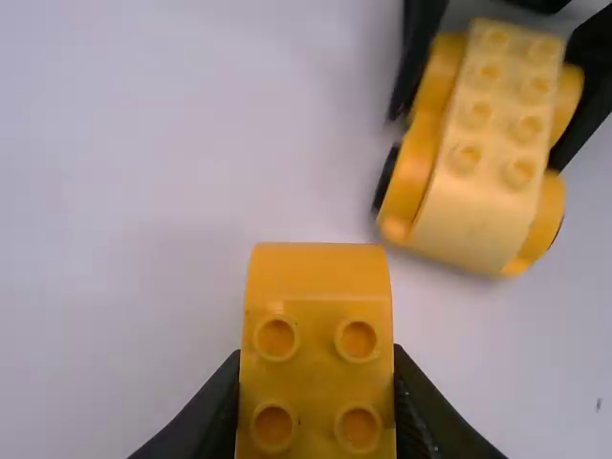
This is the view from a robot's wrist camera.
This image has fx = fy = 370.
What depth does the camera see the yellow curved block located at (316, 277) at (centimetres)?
Somewhere near 8.4cm.
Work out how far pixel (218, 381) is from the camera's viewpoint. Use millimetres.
I'd say 73mm.
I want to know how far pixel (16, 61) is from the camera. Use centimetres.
Approximately 17.8cm.
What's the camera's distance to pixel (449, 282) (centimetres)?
Roughly 14.2cm.
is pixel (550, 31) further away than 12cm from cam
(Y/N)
Y.
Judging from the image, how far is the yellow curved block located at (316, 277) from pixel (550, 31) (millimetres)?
Straight line: 186mm.
